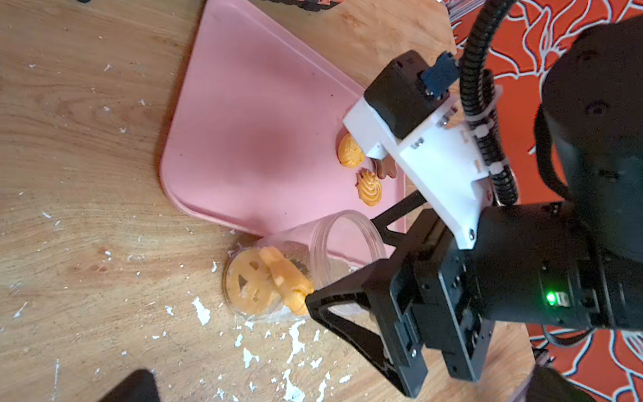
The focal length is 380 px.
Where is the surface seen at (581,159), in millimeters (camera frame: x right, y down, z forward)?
(83, -13, 117)

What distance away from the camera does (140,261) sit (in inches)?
11.08

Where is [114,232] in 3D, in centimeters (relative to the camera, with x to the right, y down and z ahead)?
(-14.4, 1.9, 27.4)

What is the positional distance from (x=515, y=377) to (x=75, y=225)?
67.0cm

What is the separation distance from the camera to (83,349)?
249 millimetres

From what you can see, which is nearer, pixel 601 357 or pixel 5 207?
pixel 5 207

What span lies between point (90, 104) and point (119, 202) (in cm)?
7.0

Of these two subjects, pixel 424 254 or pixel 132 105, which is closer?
pixel 424 254

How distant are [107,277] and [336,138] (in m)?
0.275

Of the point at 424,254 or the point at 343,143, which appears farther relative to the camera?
the point at 343,143

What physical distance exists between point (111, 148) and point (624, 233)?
30.4 centimetres

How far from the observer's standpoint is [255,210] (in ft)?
1.162

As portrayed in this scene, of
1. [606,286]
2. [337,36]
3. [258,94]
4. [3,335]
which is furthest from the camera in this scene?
[337,36]

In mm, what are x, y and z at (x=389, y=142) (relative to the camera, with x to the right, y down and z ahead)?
(34, -28, 185)

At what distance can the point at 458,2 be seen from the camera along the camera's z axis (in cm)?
84.4

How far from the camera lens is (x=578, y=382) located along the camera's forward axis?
2.416 feet

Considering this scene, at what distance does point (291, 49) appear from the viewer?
0.429 metres

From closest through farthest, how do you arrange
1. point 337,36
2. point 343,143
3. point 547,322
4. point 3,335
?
point 547,322
point 3,335
point 343,143
point 337,36

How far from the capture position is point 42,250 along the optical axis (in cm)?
24.5

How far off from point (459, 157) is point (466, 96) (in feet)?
0.127

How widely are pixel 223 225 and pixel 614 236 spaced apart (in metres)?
0.262

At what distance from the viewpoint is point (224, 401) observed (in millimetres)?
303

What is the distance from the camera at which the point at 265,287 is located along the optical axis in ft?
0.959
